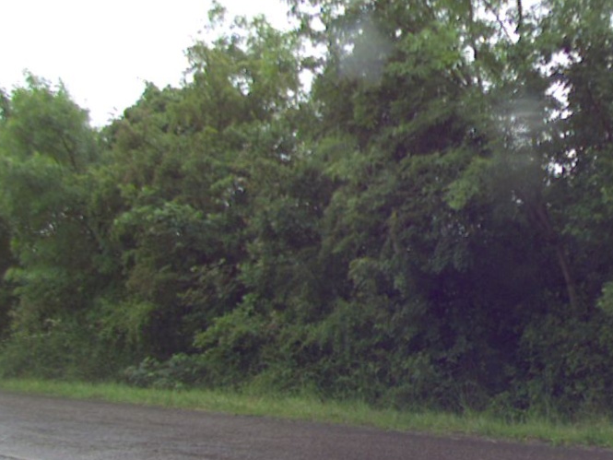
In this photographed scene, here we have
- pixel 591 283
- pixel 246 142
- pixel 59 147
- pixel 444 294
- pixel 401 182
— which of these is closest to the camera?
pixel 591 283

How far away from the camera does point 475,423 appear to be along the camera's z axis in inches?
448

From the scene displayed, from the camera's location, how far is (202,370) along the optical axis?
18.7 meters

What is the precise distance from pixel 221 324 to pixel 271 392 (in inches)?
79.4

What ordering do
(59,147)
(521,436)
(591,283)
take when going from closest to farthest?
1. (521,436)
2. (591,283)
3. (59,147)

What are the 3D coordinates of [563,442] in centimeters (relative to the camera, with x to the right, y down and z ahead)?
(291, 234, 1000)

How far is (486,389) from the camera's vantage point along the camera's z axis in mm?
14330

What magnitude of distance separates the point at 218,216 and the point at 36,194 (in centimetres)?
543

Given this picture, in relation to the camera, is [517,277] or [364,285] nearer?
[517,277]

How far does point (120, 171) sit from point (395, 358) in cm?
876

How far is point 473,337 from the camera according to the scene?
1382 cm

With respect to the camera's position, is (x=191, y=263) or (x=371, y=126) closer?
(x=371, y=126)

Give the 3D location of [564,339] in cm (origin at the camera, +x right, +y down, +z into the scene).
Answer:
(365, 149, 1256)

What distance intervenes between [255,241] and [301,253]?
2931 mm

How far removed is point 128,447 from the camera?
11015 millimetres

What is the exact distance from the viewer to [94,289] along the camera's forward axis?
25401mm

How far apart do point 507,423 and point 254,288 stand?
8.70 metres

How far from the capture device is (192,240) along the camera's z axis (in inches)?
786

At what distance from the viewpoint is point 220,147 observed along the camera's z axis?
65.2 ft

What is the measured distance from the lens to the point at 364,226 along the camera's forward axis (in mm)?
15073

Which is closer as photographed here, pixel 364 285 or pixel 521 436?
pixel 521 436

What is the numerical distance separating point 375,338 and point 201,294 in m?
4.78

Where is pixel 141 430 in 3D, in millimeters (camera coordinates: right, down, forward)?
(-2195, 2652, 12701)
